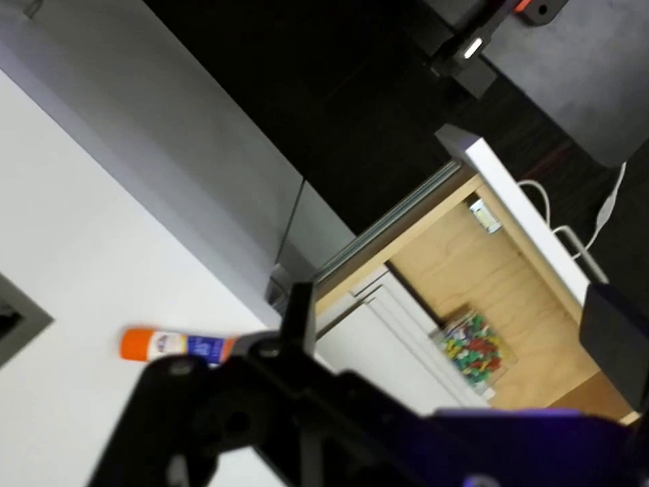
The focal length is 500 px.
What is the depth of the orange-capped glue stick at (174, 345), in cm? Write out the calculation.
True span ~ 9.3 cm
Edges: (121, 343), (231, 348)
Apparent span = sqrt((231 - 121)**2 + (348 - 343)**2) = 110 px
Distance = focal length * true span / apparent span = 500 * 9.3 / 110 = 42.3 cm
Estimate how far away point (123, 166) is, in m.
0.437
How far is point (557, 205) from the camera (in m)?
1.285
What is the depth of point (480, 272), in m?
0.605
